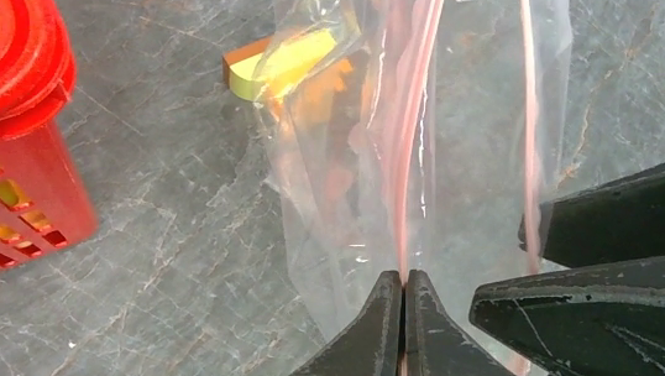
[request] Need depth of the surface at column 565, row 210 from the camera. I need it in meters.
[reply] 0.143 m, roughly.
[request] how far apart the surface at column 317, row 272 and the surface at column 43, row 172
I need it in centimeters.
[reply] I get 19.6 cm.
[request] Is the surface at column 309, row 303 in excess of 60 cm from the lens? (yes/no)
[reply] no
